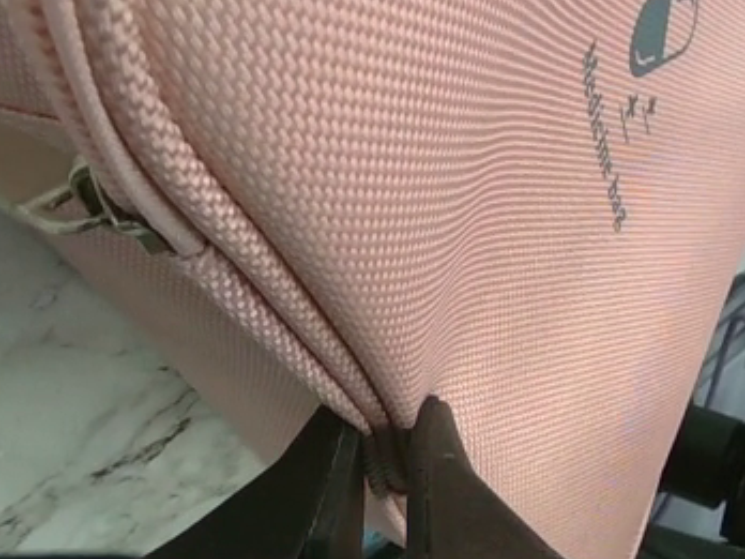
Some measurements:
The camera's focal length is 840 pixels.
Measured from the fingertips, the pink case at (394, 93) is 63 mm away.
